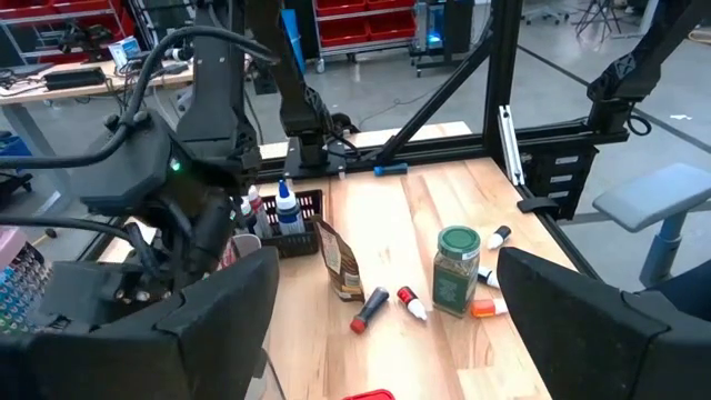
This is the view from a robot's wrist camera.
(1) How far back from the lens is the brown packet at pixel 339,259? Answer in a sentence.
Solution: The depth of the brown packet at pixel 339,259 is 44.1 cm.
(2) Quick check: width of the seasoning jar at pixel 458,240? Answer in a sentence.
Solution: A gripper closing on the seasoning jar at pixel 458,240 needs an opening of about 4.6 cm.
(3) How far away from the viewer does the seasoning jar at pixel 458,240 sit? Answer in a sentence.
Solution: The range from the camera to the seasoning jar at pixel 458,240 is 39.3 cm.
